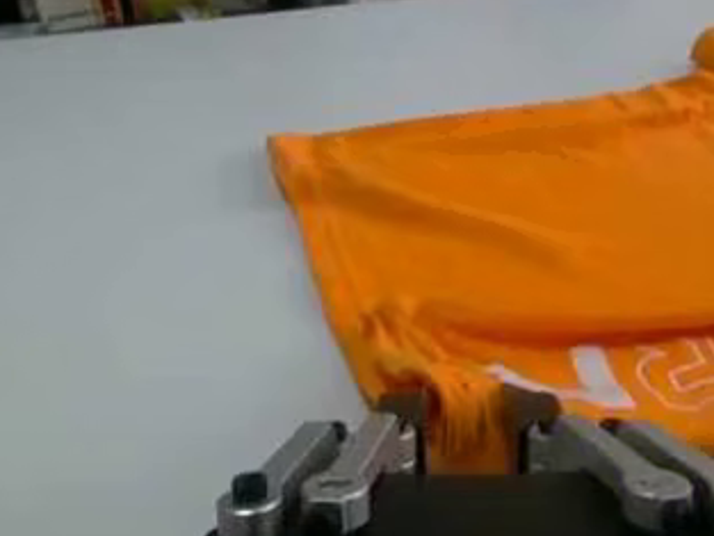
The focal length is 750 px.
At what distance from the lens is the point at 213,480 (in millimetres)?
278

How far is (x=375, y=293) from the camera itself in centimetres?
34.1

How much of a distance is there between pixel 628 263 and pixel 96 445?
0.795 feet

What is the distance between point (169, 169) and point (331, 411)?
0.768 ft

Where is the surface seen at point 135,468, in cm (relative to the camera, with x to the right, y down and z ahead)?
(-8.0, 7.3, 28.7)

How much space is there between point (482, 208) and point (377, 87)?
0.20 metres

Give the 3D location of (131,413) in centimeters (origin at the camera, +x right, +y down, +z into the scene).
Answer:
(-8.8, 5.7, 30.9)

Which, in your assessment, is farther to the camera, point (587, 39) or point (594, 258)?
point (587, 39)

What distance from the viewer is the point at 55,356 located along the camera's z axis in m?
0.34

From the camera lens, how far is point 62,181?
1.538 feet

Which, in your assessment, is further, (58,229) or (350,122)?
(350,122)

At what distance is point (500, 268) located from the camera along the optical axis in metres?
0.35

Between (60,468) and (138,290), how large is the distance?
10.5 cm

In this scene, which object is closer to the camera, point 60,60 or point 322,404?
point 322,404

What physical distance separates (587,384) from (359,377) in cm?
8.9

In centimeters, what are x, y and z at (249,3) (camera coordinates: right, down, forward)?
(-25.5, -63.6, 180.6)

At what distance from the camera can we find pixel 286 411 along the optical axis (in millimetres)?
302

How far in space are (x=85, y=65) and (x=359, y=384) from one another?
44.6cm

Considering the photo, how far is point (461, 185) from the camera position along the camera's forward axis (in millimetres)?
419

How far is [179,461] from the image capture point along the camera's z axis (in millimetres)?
287

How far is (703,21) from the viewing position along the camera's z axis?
2.061ft

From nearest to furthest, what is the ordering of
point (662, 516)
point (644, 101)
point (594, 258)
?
1. point (662, 516)
2. point (594, 258)
3. point (644, 101)

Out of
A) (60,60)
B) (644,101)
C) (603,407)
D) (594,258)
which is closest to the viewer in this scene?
(603,407)
